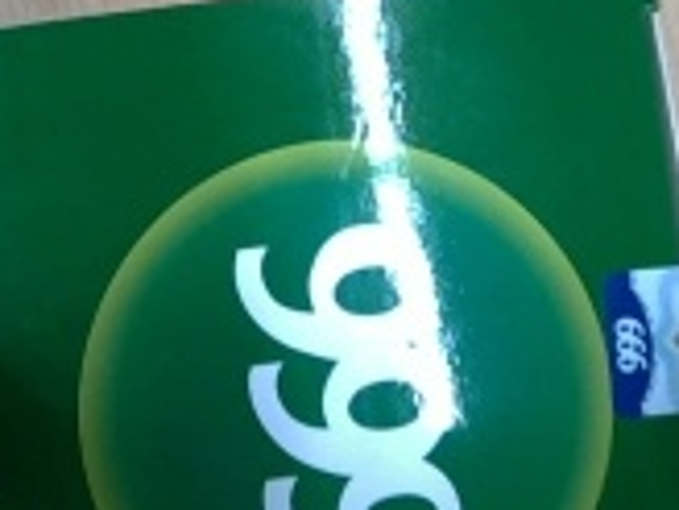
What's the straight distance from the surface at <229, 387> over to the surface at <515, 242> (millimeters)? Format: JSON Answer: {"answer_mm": 33}
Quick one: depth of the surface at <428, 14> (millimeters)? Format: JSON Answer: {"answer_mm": 94}
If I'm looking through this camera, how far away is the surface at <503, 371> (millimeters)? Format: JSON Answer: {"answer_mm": 93}
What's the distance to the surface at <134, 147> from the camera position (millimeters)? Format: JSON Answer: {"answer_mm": 91}
